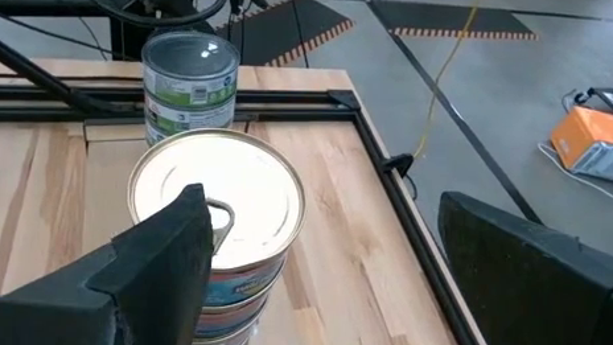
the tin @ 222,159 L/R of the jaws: left
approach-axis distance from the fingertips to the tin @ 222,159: 11cm
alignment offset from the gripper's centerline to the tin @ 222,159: left: 5cm; down: 4cm
